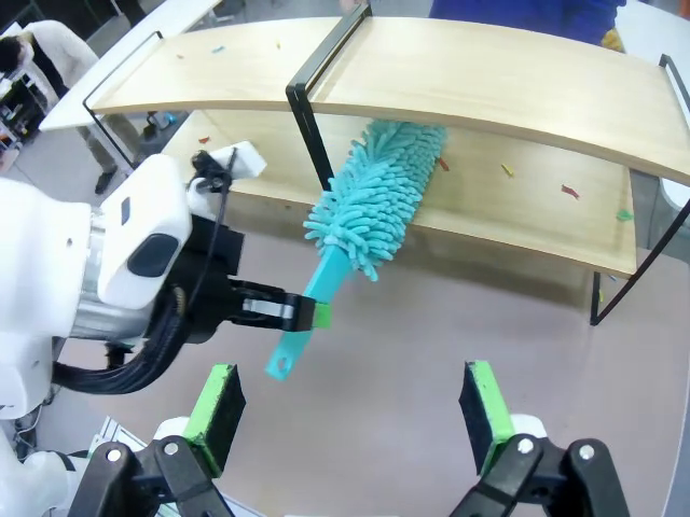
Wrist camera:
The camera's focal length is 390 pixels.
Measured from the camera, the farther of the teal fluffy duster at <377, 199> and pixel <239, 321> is the teal fluffy duster at <377, 199>.
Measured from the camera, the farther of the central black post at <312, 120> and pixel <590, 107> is the central black post at <312, 120>.
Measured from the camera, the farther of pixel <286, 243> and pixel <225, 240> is pixel <286, 243>.
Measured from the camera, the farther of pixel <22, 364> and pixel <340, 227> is pixel <340, 227>.
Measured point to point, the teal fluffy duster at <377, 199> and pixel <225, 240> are 19 cm apart.
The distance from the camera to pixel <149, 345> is 22 cm.
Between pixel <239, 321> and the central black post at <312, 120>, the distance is 22 cm.
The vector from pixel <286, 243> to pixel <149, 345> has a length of 50 cm.
